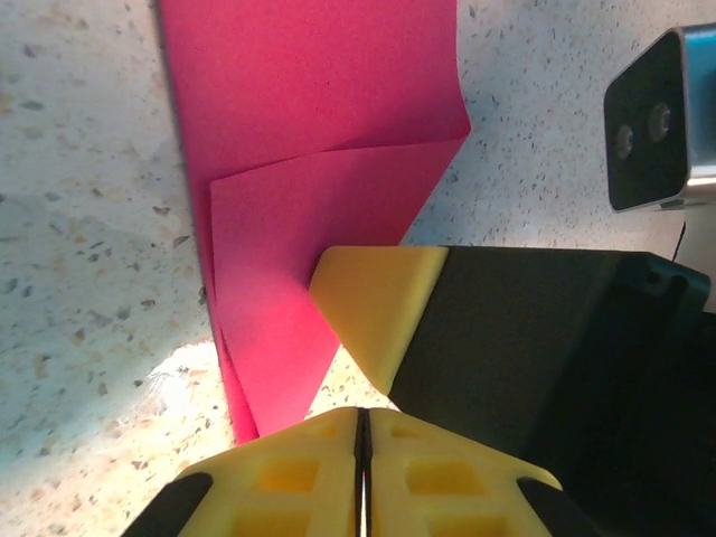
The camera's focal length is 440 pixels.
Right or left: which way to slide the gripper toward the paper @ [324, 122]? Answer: left
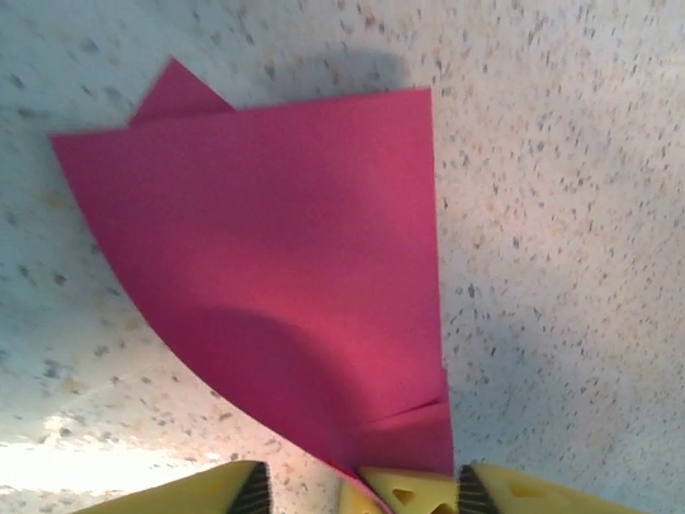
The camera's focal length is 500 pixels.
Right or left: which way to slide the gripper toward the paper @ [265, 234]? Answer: left
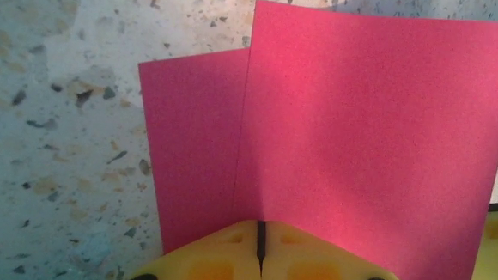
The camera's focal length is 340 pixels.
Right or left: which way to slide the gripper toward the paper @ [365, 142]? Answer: right
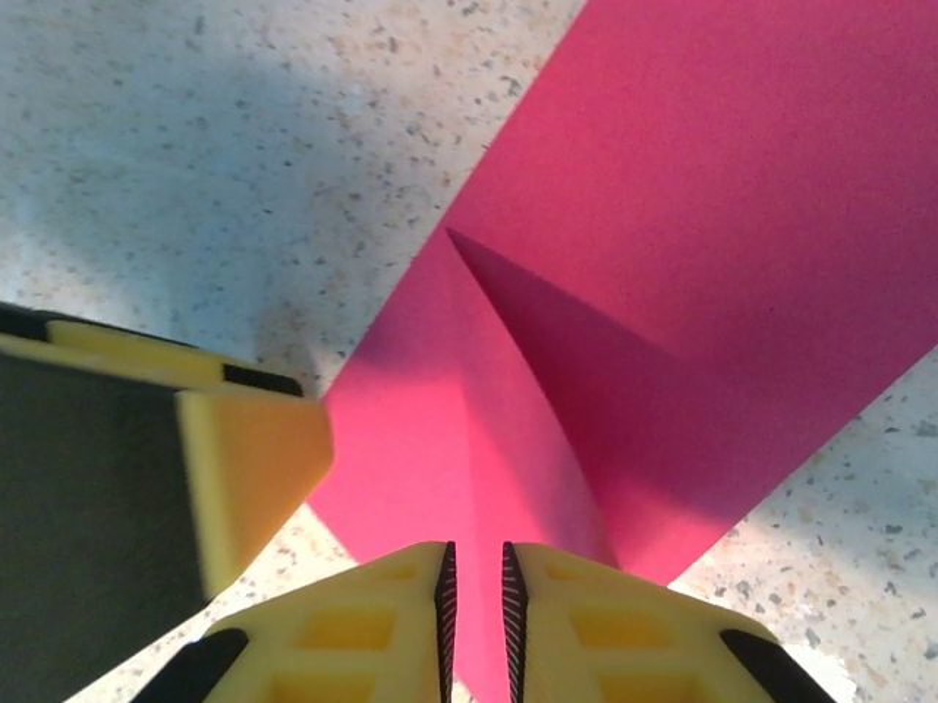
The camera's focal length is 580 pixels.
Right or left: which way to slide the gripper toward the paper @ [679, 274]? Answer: right
